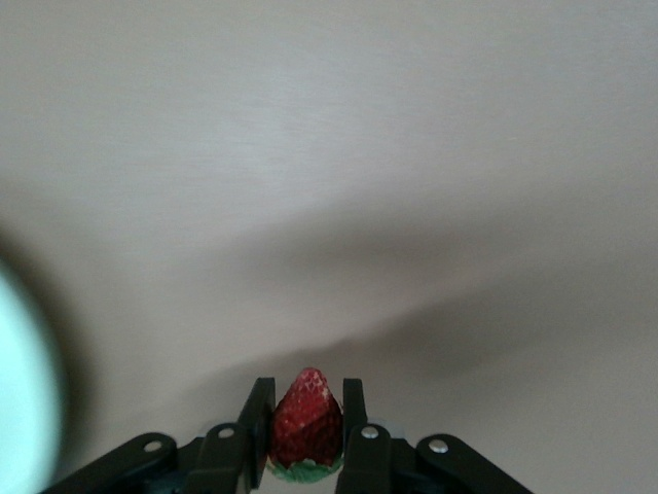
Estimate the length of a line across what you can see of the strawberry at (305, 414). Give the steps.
Real size ≈ 3.2 cm
Endpoints: (305, 368), (305, 458)
Apparent size = 458 − 368 = 90 px
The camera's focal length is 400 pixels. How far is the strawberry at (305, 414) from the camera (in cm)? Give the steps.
Depth = focal length × real size / apparent size = 400 × 3.2 / 90 = 14.2 cm
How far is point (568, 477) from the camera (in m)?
0.203
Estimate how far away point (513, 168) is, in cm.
18.2
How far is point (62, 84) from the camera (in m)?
0.180
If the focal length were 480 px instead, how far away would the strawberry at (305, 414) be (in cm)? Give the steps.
Depth = focal length × real size / apparent size = 480 × 3.2 / 90 = 17.1 cm
